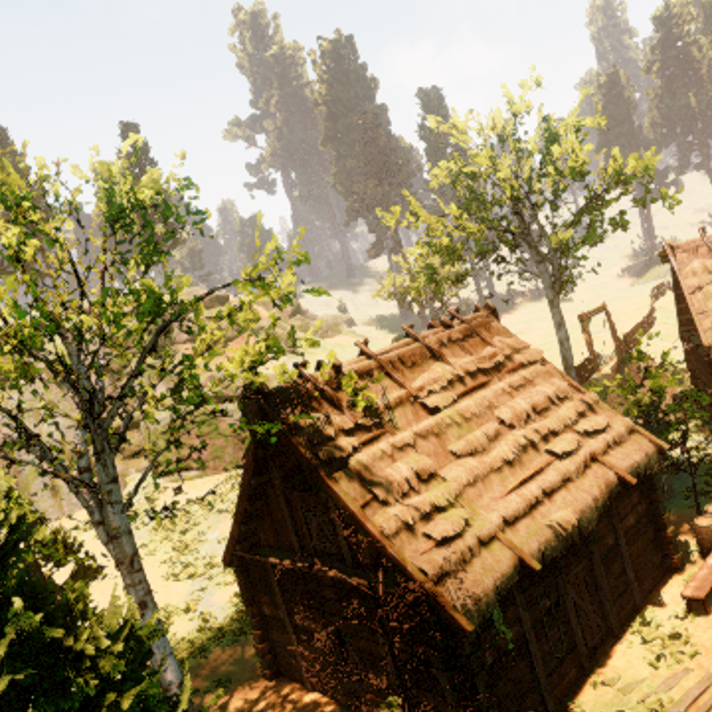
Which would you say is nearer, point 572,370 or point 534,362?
point 534,362

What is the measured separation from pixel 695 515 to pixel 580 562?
23.8ft

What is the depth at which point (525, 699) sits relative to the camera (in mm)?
12594

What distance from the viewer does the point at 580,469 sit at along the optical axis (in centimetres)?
1465

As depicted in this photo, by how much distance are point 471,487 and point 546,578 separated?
2.49m

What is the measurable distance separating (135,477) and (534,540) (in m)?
31.3

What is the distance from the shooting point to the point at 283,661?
1748 cm

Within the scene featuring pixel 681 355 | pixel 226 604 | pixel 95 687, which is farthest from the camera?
pixel 681 355

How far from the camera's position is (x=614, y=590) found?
14.8 metres

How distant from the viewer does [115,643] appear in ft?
28.9

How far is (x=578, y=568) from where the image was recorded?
1423 centimetres

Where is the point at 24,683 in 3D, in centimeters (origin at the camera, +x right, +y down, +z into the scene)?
(-473, 472, 964)

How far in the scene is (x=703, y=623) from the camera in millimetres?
13995

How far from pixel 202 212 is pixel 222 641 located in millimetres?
14363

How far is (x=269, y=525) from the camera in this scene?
16.6 m

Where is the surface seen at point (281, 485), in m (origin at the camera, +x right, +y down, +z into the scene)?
(-1.72, 3.10, 15.43)

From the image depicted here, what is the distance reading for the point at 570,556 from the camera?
13991 mm

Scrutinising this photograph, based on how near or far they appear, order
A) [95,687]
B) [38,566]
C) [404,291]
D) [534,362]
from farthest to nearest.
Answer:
[404,291], [38,566], [534,362], [95,687]

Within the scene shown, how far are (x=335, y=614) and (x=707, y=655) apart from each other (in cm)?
803

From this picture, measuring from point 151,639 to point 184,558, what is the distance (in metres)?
20.2

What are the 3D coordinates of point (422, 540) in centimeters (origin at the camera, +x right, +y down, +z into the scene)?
(133, 358, 1228)

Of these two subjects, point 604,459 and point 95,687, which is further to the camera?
point 604,459

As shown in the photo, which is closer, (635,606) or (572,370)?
(635,606)
